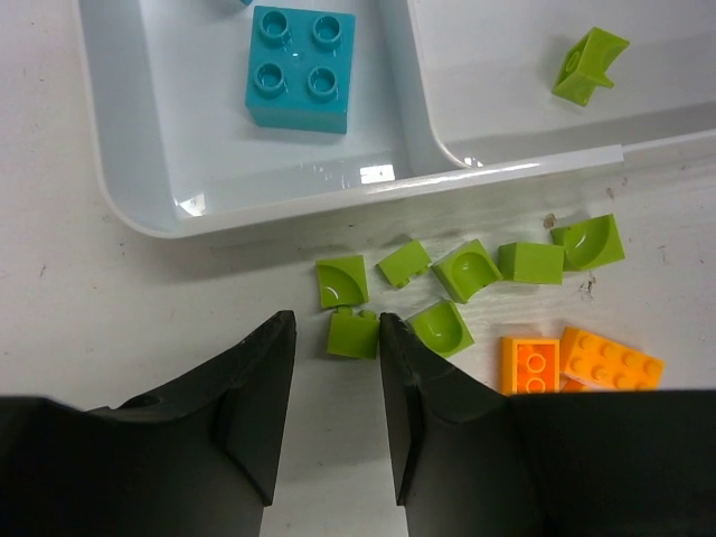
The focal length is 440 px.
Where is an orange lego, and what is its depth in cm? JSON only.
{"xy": [600, 363], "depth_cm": 14.7}
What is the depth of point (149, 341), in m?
0.153
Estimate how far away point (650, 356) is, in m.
0.147
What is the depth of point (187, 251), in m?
0.153
